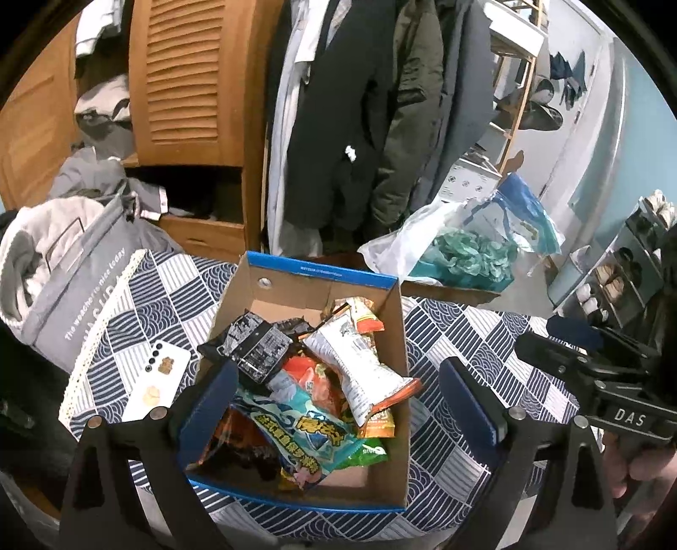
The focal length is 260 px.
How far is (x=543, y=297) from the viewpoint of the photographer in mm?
1202

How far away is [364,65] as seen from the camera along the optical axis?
0.40 meters

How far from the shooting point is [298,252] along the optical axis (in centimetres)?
87.5

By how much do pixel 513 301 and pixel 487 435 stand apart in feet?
4.55

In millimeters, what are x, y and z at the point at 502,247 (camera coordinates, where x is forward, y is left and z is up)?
(551, -416, 95)

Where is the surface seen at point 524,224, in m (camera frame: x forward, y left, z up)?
(0.513, -0.468, 0.152)

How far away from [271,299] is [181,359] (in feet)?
0.60

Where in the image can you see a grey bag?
(76, 288)

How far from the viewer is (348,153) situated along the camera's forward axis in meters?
0.54

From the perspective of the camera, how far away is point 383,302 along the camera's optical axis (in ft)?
1.34

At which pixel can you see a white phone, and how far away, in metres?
[156, 381], 0.309 metres

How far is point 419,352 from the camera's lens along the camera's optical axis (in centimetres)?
40.5

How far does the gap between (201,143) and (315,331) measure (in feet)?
1.99

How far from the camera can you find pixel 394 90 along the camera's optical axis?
17.84 inches

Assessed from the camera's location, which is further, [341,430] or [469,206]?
[469,206]

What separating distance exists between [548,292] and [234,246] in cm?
172.8

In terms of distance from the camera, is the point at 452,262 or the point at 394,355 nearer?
the point at 394,355

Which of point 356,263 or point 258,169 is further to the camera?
point 356,263

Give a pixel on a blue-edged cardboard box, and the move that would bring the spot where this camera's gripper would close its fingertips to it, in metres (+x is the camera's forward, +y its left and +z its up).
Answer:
(382, 284), offset (0.248, -0.067, 0.037)

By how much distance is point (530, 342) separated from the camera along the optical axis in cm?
12.0
